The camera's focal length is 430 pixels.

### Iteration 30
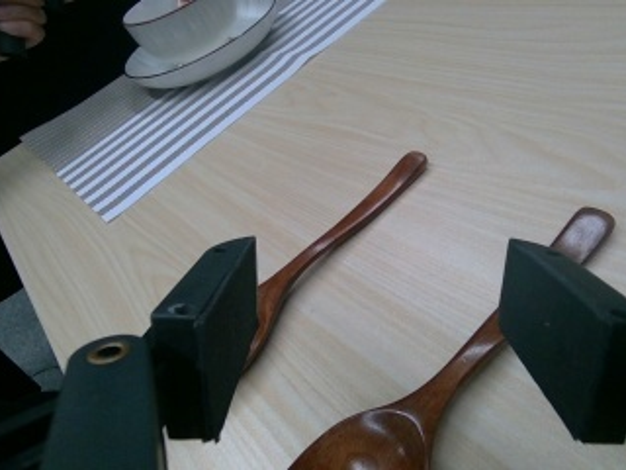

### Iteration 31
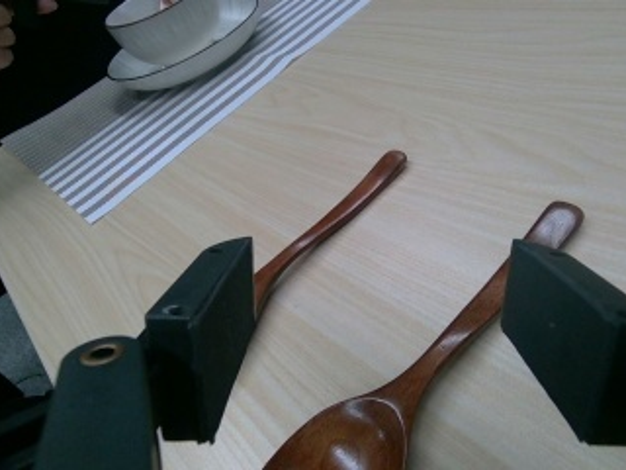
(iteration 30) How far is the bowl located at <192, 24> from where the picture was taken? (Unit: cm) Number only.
41.1
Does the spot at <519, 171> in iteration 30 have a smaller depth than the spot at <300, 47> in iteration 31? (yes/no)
yes
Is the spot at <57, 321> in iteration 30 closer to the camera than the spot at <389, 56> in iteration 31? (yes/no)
yes
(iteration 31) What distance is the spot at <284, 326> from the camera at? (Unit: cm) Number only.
20.2
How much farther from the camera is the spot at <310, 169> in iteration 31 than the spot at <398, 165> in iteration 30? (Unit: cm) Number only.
3.8
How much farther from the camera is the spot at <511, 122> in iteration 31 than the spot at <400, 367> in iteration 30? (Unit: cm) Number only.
7.1
